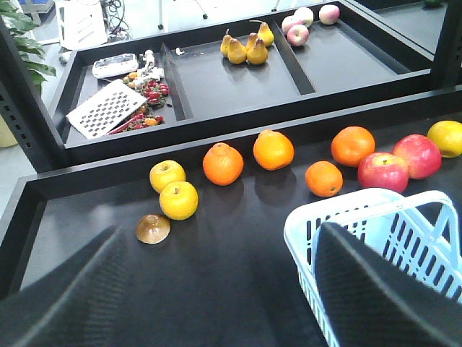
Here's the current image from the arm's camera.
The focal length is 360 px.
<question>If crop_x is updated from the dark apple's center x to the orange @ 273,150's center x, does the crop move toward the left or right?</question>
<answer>left</answer>
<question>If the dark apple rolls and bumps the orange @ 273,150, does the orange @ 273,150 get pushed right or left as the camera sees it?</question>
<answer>left</answer>
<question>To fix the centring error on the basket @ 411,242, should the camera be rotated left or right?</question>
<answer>right</answer>
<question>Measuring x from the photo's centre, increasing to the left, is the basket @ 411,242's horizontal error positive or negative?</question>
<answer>negative</answer>
